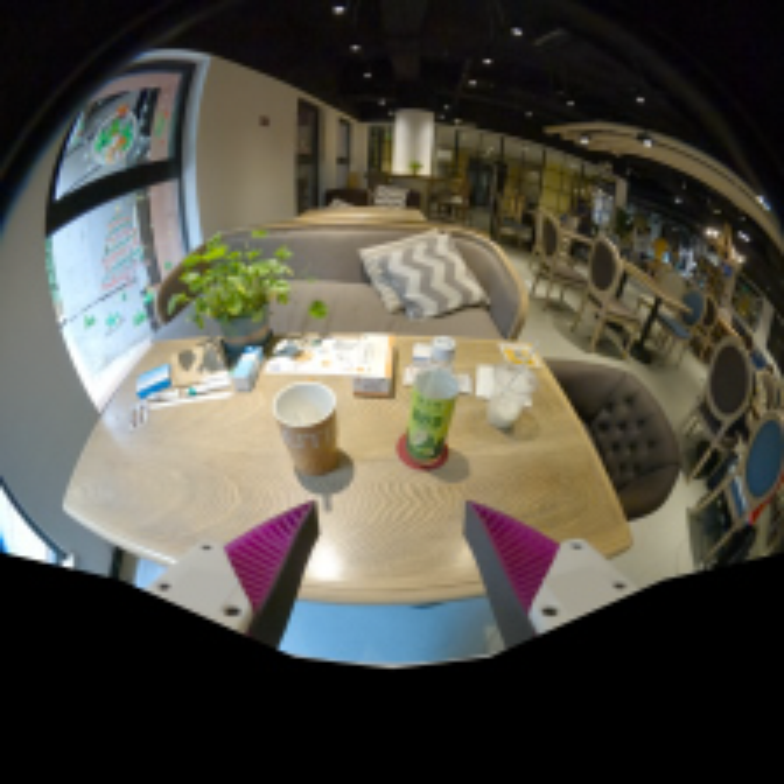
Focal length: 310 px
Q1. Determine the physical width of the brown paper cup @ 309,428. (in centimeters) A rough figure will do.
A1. about 7 centimeters

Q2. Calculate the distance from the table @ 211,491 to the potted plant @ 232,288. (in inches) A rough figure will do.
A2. about 17 inches

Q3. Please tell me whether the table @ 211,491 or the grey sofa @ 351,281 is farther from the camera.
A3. the grey sofa

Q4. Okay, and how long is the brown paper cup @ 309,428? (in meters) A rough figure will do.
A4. about 0.14 meters

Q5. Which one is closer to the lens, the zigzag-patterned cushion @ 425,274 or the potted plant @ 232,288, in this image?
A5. the potted plant

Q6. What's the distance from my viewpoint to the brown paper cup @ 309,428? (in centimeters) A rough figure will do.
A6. about 39 centimeters

